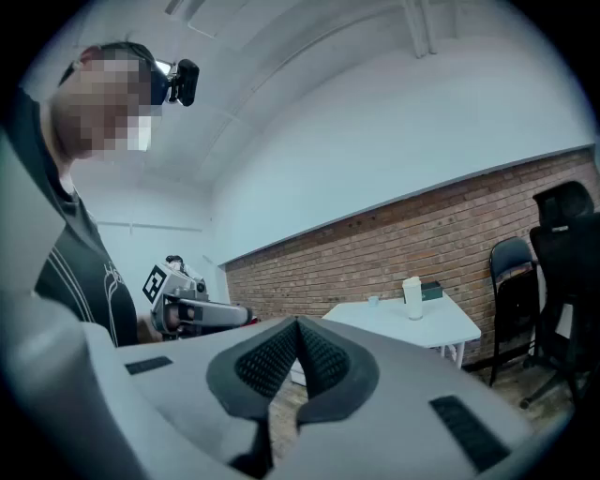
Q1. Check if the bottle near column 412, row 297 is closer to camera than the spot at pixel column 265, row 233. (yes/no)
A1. Yes

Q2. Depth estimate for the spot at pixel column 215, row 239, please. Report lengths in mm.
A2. 2373

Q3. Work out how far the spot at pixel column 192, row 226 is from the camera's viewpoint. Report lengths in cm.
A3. 217.9

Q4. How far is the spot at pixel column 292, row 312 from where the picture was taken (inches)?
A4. 55.8

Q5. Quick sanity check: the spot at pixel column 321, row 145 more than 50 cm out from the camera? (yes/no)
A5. Yes

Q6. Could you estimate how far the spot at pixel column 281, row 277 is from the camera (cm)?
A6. 154.2

